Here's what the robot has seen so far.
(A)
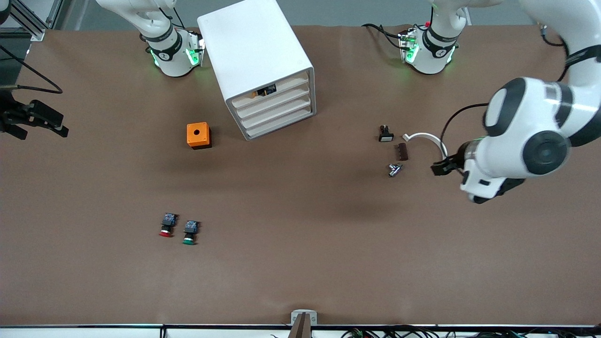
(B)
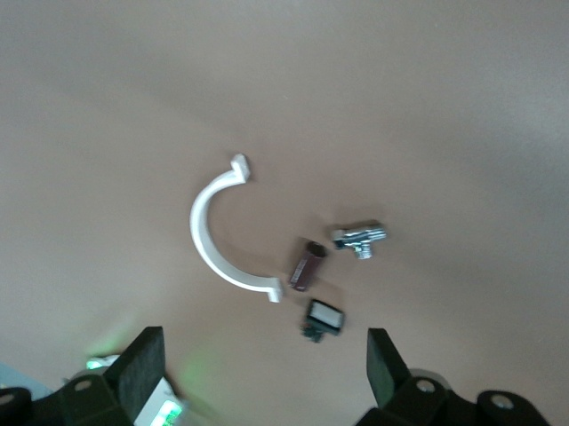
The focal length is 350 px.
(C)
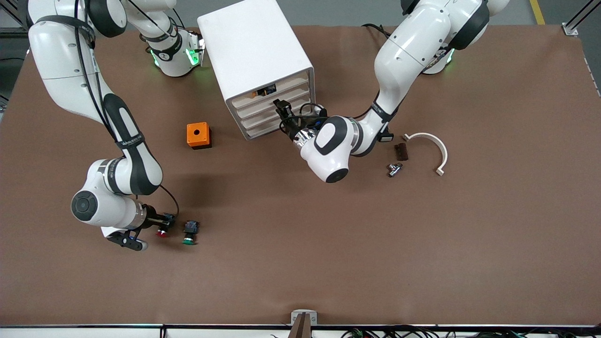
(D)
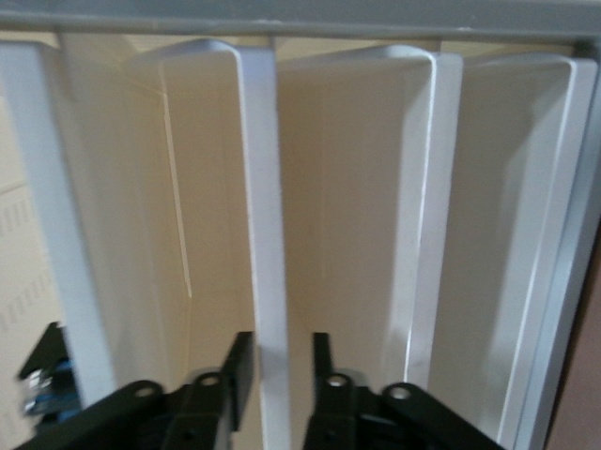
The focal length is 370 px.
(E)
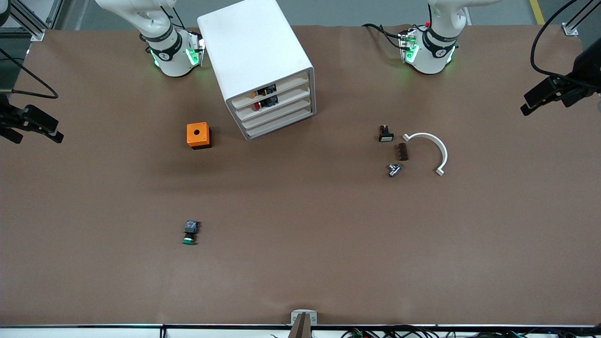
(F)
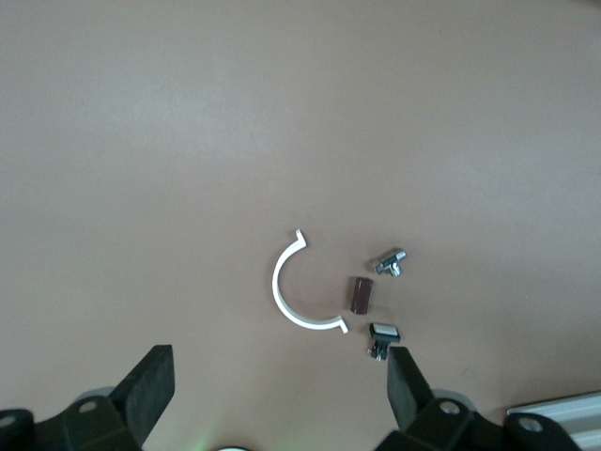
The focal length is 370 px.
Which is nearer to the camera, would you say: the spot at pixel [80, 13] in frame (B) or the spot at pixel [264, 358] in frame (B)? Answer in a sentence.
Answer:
Checking the spot at pixel [80, 13] in frame (B) against the spot at pixel [264, 358] in frame (B), the one with less depth is the spot at pixel [80, 13] in frame (B).
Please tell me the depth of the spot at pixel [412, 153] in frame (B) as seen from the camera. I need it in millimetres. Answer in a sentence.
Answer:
The picture puts the spot at pixel [412, 153] in frame (B) at a depth of 362 mm.
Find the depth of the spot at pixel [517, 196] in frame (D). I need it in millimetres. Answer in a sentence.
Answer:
The picture puts the spot at pixel [517, 196] in frame (D) at a depth of 185 mm.
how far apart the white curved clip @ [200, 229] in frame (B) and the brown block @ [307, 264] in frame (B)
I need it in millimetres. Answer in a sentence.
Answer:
Going straight from the white curved clip @ [200, 229] in frame (B) to the brown block @ [307, 264] in frame (B) covers 146 mm.
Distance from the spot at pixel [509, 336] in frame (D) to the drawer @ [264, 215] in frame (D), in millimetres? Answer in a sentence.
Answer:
The actual distance between the drawer @ [264, 215] in frame (D) and the spot at pixel [509, 336] in frame (D) is close to 157 mm.
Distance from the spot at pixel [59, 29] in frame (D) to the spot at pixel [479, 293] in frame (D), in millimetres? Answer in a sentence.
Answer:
The straight-line distance between the spot at pixel [479, 293] in frame (D) and the spot at pixel [59, 29] in frame (D) is 229 mm.
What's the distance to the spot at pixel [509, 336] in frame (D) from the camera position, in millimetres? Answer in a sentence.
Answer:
The camera depth at the spot at pixel [509, 336] in frame (D) is 197 mm.
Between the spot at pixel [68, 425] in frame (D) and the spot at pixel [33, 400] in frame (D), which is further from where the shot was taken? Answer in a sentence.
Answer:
From the camera's viewpoint, the farther of the spot at pixel [33, 400] in frame (D) and the spot at pixel [68, 425] in frame (D) is the spot at pixel [33, 400] in frame (D).
